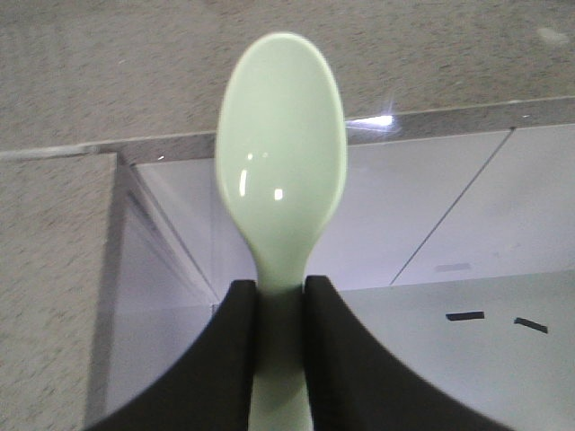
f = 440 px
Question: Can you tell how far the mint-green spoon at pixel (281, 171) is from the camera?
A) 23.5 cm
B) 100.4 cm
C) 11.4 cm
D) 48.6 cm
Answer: C

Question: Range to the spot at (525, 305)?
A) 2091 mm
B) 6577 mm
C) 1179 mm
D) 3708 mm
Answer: C

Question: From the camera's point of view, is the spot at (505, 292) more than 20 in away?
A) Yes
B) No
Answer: A

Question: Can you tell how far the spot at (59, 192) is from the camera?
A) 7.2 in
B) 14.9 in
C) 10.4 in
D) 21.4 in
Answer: B

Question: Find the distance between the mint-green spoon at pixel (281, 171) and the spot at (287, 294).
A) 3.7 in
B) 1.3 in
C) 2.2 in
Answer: B

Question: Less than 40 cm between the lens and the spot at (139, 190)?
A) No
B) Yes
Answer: A

